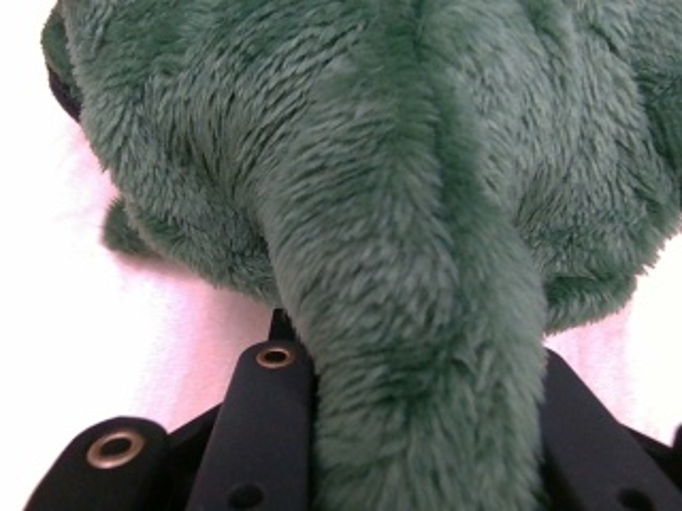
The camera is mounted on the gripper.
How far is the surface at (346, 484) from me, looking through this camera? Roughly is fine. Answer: The camera is 6 centimetres from the surface at (346, 484).
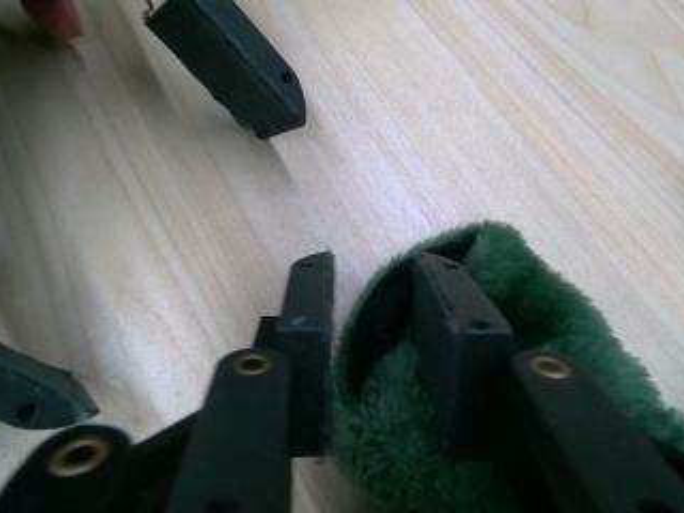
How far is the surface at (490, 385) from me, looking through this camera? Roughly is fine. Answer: The camera is 7 centimetres from the surface at (490, 385).
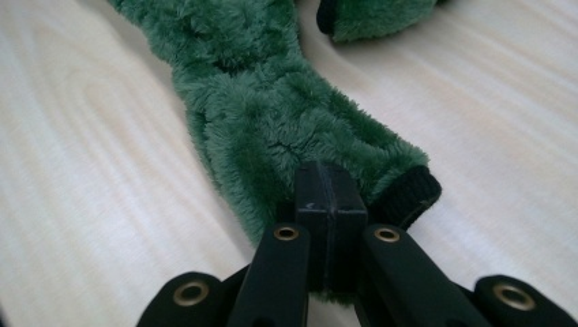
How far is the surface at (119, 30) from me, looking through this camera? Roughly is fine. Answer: The camera is 15 centimetres from the surface at (119, 30).
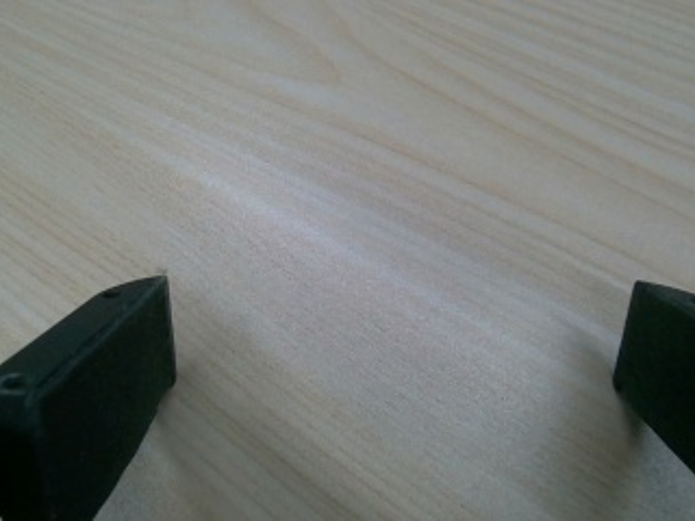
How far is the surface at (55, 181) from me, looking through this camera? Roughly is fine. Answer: The camera is 12 centimetres from the surface at (55, 181).
